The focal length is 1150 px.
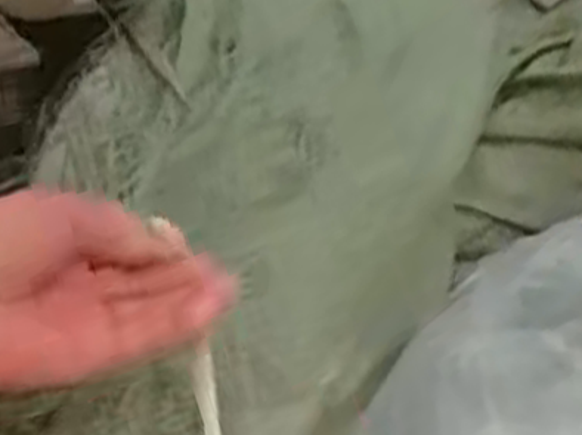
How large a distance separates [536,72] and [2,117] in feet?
1.875

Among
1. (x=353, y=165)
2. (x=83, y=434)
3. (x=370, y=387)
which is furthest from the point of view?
(x=370, y=387)

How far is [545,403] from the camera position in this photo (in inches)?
29.98

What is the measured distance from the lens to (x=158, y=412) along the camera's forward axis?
0.598 metres

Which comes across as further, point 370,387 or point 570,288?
point 570,288

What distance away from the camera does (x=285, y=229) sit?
0.615 metres

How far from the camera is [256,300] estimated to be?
0.614 m

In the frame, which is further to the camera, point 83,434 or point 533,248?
point 533,248

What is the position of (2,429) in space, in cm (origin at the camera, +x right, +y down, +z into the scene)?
(-13.8, 10.2, 57.2)

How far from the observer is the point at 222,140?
23.21 inches

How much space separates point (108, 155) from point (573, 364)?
396 mm

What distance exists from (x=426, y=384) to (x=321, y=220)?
0.189 m

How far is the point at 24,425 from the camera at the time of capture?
57.2cm

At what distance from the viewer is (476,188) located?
1.010 m

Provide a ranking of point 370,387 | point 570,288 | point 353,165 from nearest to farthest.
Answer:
point 353,165 → point 370,387 → point 570,288

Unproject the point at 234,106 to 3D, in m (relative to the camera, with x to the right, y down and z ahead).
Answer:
(-0.030, -0.058, 0.606)

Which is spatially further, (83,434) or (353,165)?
(353,165)

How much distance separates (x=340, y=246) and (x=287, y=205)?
3.7 cm

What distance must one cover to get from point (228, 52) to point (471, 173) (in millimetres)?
449

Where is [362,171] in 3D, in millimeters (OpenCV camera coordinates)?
(39, -25, 616)

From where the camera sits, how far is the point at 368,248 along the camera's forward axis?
0.616m

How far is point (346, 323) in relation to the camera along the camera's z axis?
0.609m

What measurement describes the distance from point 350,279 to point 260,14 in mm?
150
